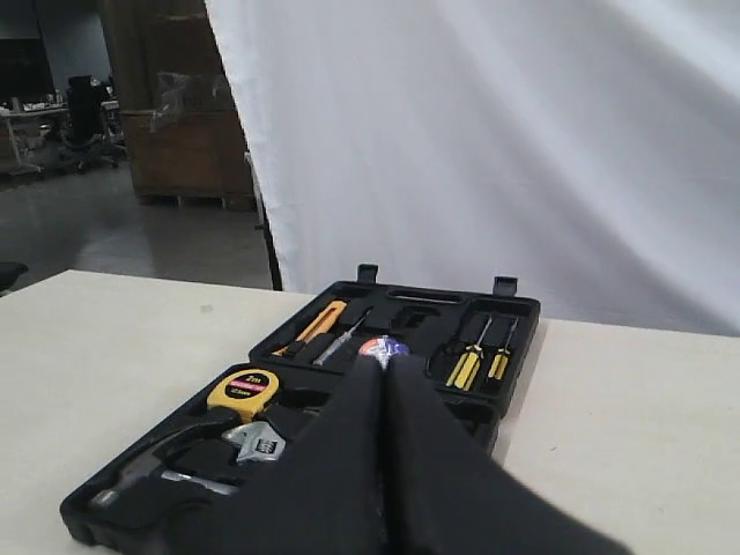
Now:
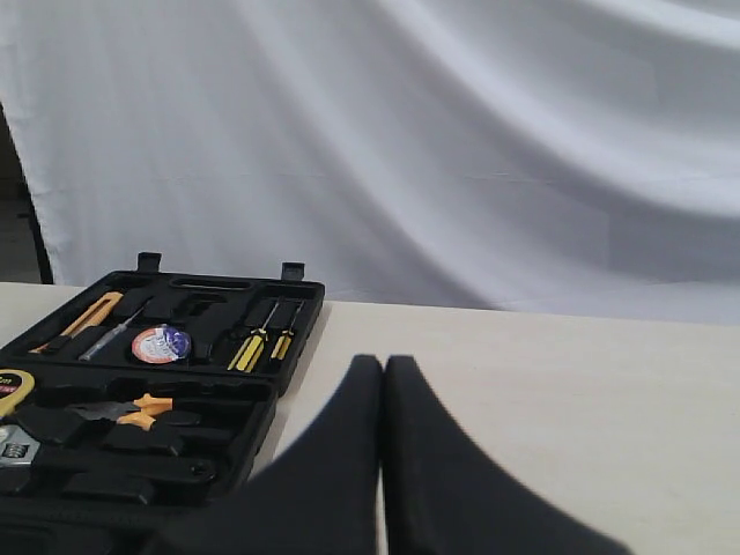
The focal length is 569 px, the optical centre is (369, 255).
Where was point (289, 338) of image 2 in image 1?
[506, 357]
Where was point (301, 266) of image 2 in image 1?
[514, 281]
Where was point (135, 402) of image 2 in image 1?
hidden
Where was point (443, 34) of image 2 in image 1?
[677, 21]
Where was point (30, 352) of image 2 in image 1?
[273, 354]
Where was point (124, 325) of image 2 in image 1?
[349, 333]
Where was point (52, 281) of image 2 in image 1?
[281, 286]
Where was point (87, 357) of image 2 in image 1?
[320, 363]
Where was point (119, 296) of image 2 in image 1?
[343, 305]
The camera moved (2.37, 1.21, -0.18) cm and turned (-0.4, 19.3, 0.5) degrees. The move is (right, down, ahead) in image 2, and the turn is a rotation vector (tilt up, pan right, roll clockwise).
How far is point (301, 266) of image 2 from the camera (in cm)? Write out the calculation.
Same point in image 1: (514, 281)
Lens distortion: small
With the camera's turn undone = (514, 281) rotated by (0.4, -19.3, -0.5) degrees = (319, 276)
Shift in x = 319 - 301 = 18 px
Pixels from centre = 319 - 369 = -50 px
Depth = (focal length · move right - pixels from centre · move ahead) / shift = (569 · 2.37 - (-50) · (-0.18)) / 18 = (1348.53 - 9) / 18 = 1339.53 / 18 = 74.4 cm
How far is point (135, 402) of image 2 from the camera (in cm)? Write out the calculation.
Same point in image 1: hidden, so can't triangulate
Depth by eye ≈ 47.9 cm
